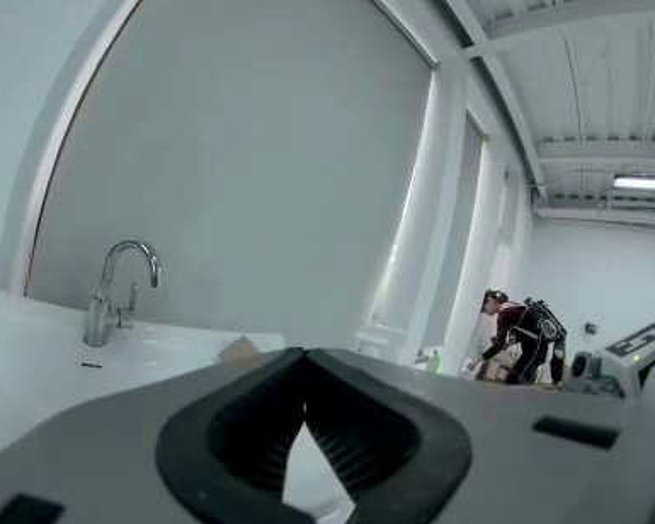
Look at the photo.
Need depth of point 322,247 from the camera. (Unit: meters) Answer in JSON.

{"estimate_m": 1.12}

What's the spatial distance between point 371,235 and point 415,196? (Unit: meters) Answer in JSON.

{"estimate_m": 0.44}

As seen in the photo, which lies farther from the camera: point 371,235 or point 507,172? Answer in JSON.

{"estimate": "point 507,172"}

Report the depth value at point 239,28. (Unit: meters) Answer in JSON.

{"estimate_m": 0.66}

Could you figure out which of point 381,4 and point 446,19 is farther away? Answer in JSON.

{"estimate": "point 446,19"}

Tell me the distance from the viewpoint to point 415,196. (Unit: meters) Answer in JSON.

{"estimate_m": 1.50}

